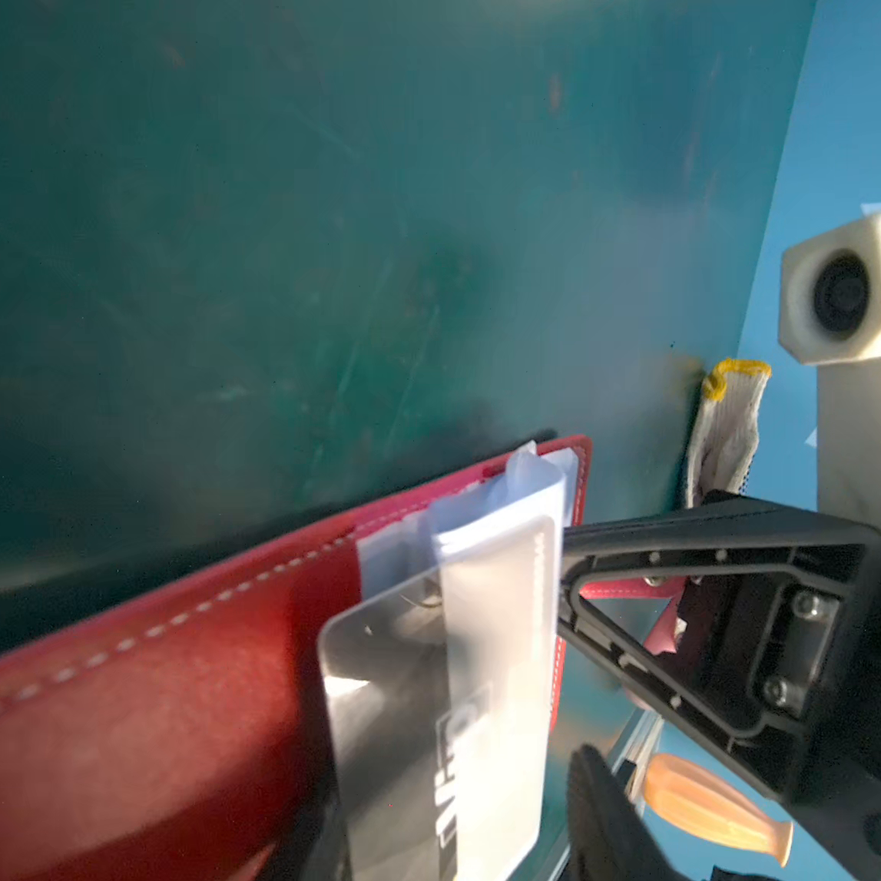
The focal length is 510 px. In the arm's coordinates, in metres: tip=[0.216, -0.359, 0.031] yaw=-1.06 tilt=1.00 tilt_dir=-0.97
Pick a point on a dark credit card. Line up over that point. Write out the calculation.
Dark credit card: pixel (392, 691)
Spot straight below the gripper: (428, 733)
Error right in the picture ≈ -0.007 m
Error up in the picture ≈ 0.013 m
Picture right, in the arm's axes = (cos(yaw), sin(yaw)) = (cos(-1.06), sin(-1.06)) = (0.489, -0.872)
Picture up, in the arm's axes = (-sin(yaw), cos(yaw)) = (0.872, 0.489)
Move = error right · picture right + error up · picture up = -0.007 · (0.489, -0.872) + 0.013 · (0.872, 0.489) = (0.008, 0.012) m
New position = tip + move = (0.216, -0.359) + (0.008, 0.012) = (0.224, -0.347) m
Distance to move = √(0.008² + 0.012²) = 0.014 m
Lined up to begin with (within 0.02 m)? 0.014 < 0.02, so yes
